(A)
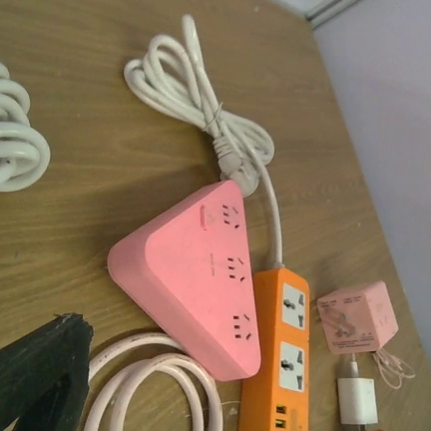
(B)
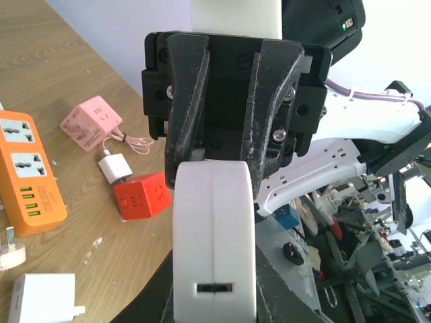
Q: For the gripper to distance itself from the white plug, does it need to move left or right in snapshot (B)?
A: right
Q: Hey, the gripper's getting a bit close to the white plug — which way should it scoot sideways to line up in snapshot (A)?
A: right
